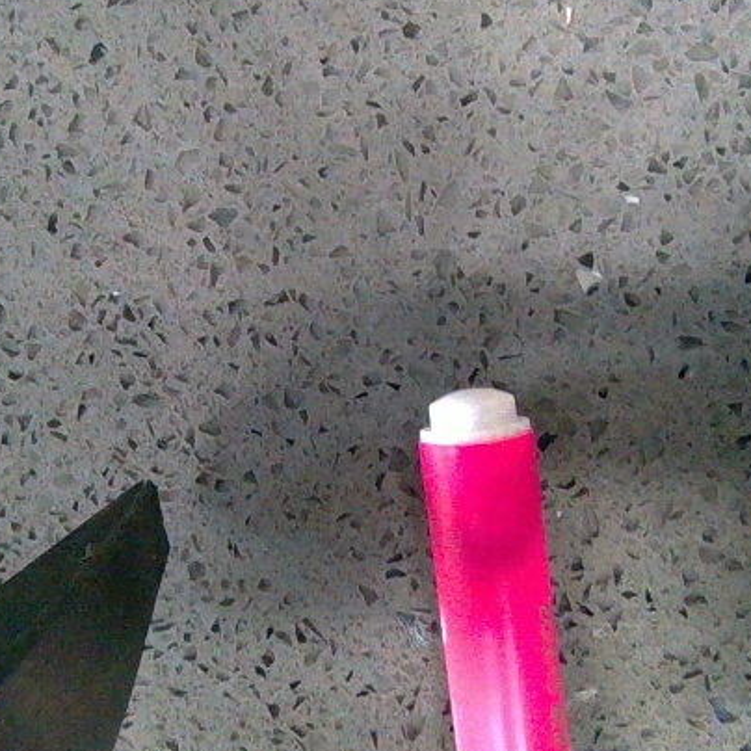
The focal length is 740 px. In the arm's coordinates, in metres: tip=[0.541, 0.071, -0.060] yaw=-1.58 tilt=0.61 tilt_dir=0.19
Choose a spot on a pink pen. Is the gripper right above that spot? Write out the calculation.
Pink pen: at (495, 612)
Where the gripper would land: (451, 507)
Error right in the image ~ 0.005 m
Error up in the image ~ -0.012 m
Image right, in the arm's axes = (cos(yaw), sin(yaw)) = (cos(-1.58), sin(-1.58)) = (-0.009, -1.000)
Image up, in the arm's axes = (-sin(yaw), cos(yaw)) = (1.000, -0.009)
Move = error right * image right + error up * image up = 0.005 * (-0.009, -1.000) + (-0.012) * (1.000, -0.009) = (-0.012, -0.005) m
New position = tip + move = (0.541, 0.071) + (-0.012, -0.005) = (0.529, 0.066) m
Length of the move = sqrt((-0.012)**2 + (-0.005)**2) = 0.013 m
Lined up (within 0.02 m)? 0.013 < 0.02, so yes
